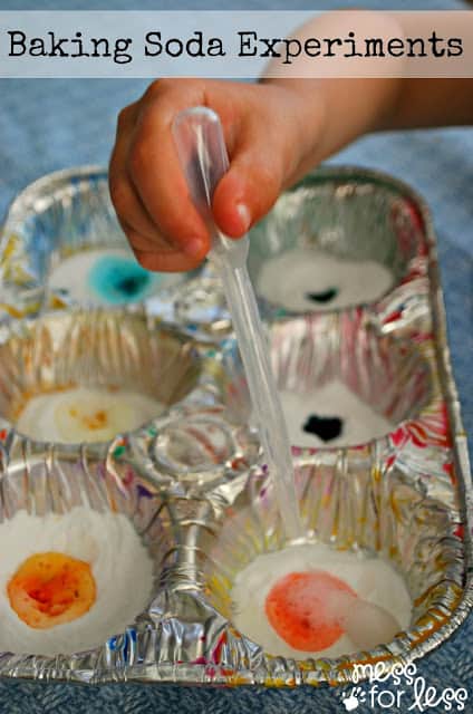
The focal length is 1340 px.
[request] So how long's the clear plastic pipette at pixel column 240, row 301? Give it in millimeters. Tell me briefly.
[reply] Around 138 mm long.
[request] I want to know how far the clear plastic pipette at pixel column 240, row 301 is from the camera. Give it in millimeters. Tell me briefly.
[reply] The depth is 423 mm.
